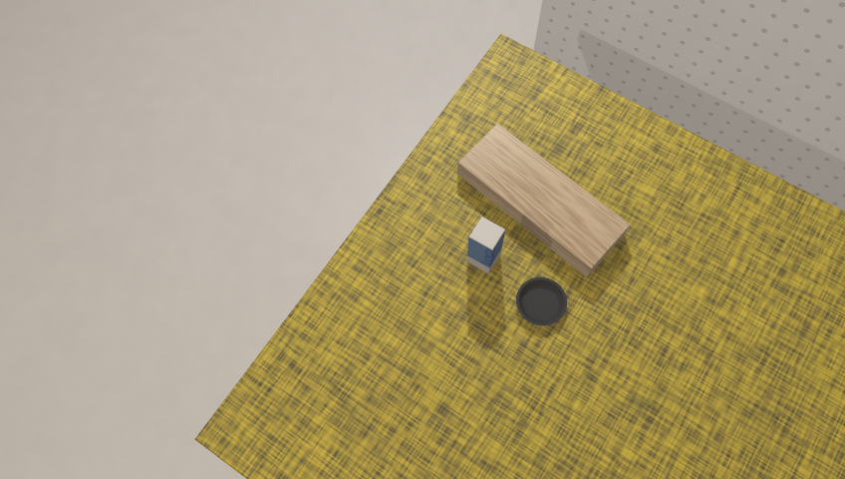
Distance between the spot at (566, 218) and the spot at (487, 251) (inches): 5.2
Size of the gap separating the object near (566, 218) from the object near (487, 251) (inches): 2.0
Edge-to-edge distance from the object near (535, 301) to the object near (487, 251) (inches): 1.8
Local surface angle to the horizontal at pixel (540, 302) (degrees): 0
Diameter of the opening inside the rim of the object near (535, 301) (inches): 2.3
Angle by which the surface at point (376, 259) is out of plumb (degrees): 90
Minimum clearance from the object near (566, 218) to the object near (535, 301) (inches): 1.4
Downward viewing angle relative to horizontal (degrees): 68
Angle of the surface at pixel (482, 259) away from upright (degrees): 0
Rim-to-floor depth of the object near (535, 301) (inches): 0.3
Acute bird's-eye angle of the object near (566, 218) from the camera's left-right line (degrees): 43
